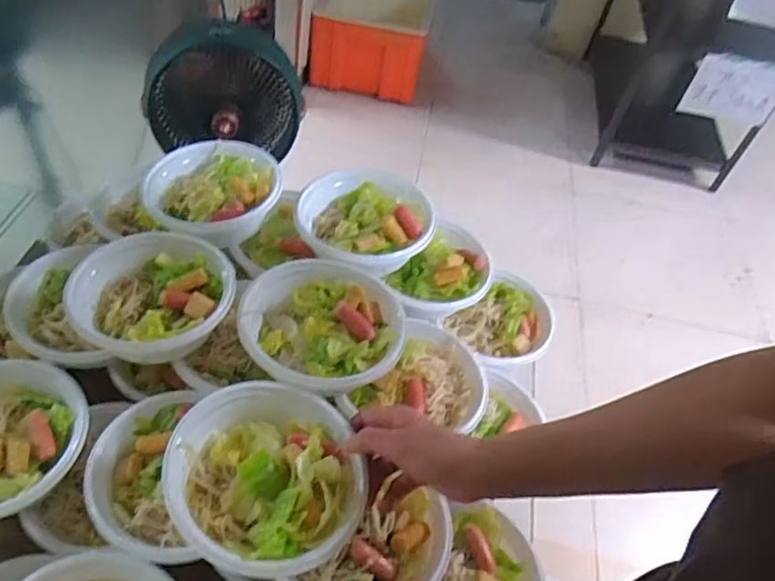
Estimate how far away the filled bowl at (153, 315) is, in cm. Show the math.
Endpoints: (62, 299), (235, 297)
Actual span ~ 18.2 cm
Apparent span = sqrt((235 - 62)**2 + (299 - 297)**2) = 173 px
Focal length ~ 600 px
Depth = focal length * actual span / apparent span = 600 * 18.2 / 173 = 63.1 cm
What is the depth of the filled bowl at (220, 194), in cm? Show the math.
Endpoints: (140, 190), (282, 190)
Actual span ~ 17.6 cm
Apparent span = 282 - 140 = 142 px
Depth = focal length * actual span / apparent span = 600 * 17.6 / 142 = 74.4 cm
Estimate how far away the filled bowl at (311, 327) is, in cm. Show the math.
Endpoints: (237, 327), (405, 328)
Actual span ~ 17.9 cm
Apparent span = sqrt((405 - 237)**2 + (328 - 327)**2) = 168 px
Depth = focal length * actual span / apparent span = 600 * 17.9 / 168 = 63.9 cm
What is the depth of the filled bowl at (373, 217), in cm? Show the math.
Endpoints: (294, 223), (436, 223)
Actual span ~ 17.3 cm
Apparent span = 436 - 294 = 142 px
Depth = focal length * actual span / apparent span = 600 * 17.3 / 142 = 73.1 cm
